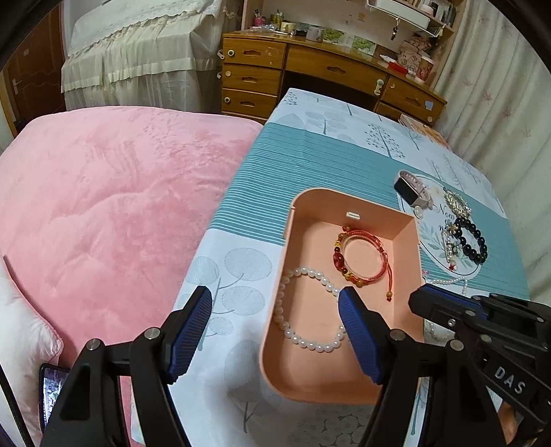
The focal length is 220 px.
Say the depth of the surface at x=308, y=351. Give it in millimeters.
approximately 160 mm
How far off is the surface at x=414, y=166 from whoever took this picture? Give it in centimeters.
approximately 35.5 cm
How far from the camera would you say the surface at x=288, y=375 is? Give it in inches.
approximately 5.8 in
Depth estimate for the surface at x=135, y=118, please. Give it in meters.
approximately 0.552 m
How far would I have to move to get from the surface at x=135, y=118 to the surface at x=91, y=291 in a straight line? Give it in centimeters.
approximately 56.0 cm
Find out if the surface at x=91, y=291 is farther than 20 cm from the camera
yep
